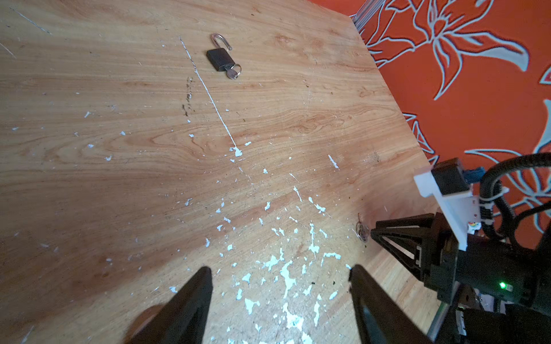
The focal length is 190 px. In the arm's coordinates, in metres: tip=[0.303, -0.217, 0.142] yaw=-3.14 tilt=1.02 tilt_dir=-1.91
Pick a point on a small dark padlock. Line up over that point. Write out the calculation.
Small dark padlock: pixel (219, 56)
Where the gripper would land: (215, 273)
Error right in the image ≈ -0.038 m (measured parallel to the ground, though from here the point appears right of the landing spot)
Error up in the image ≈ 0.263 m
Image right, in the arm's axes = (cos(yaw), sin(yaw)) = (cos(-3.14), sin(-3.14)) = (-1.000, -0.002)
Image up, in the arm's axes = (-sin(yaw), cos(yaw)) = (0.002, -1.000)
Move = error right × image right + error up × image up = -0.038 × (-1.000, -0.002) + 0.263 × (0.002, -1.000) = (0.039, -0.263) m
Goal = tip + move = (0.303, -0.217) + (0.039, -0.263) = (0.342, -0.480) m
Length of the move = √(0.039² + (-0.263)²) = 0.266 m
Already lined up (within 0.02 m)? 0.266 ≥ 0.02, so no
